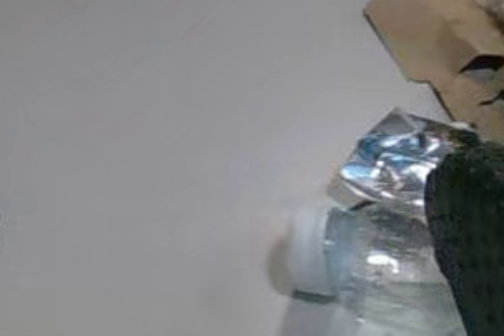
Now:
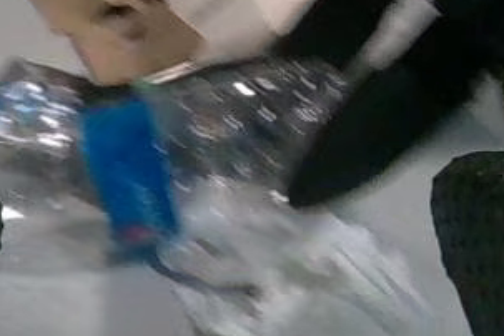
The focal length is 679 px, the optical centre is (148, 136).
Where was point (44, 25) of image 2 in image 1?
[400, 71]
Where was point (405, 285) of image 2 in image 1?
out of view
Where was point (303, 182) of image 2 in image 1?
out of view
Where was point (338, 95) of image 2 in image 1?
out of view
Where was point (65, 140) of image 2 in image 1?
hidden
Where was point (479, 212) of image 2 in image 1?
on the gripper
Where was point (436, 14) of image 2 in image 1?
out of view
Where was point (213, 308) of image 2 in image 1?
out of view
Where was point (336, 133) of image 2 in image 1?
out of view
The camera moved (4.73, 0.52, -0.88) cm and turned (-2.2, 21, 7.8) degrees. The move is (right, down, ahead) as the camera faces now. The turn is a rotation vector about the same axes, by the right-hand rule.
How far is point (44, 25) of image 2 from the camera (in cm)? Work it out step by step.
Match in image 1: (400, 71)
Lens distortion: small
Without the rotation = (400, 71) rotated by (2.2, -21, -7.8) degrees = (130, 34)
Parallax in x = 130 − 44 = 86 px
Pixels from centre = 130 − 148 = -18 px
Depth = (focal length × move right − pixels from centre × move ahead) ÷ parallax = (679 × 4.73 − (-18) × (-0.88)) ÷ 86 = (3211.67 − 15.84) ÷ 86 = 3195.83 ÷ 86 = 37.2 cm
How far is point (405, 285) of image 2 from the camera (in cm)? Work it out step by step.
Match in image 1: out of view, so can't triangulate
Estimated depth ≈ 22.7 cm
